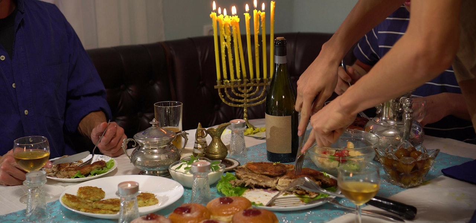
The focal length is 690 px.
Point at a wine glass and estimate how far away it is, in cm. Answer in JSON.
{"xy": [31, 154], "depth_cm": 152.4}
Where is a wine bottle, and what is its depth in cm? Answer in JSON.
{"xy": [281, 111], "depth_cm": 175.8}
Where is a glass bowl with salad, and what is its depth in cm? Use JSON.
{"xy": [345, 151], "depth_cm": 156.1}
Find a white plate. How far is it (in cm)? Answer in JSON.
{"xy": [145, 185], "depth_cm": 153.8}
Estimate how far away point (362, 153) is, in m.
1.56
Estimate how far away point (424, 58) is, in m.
1.21
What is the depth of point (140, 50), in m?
2.60
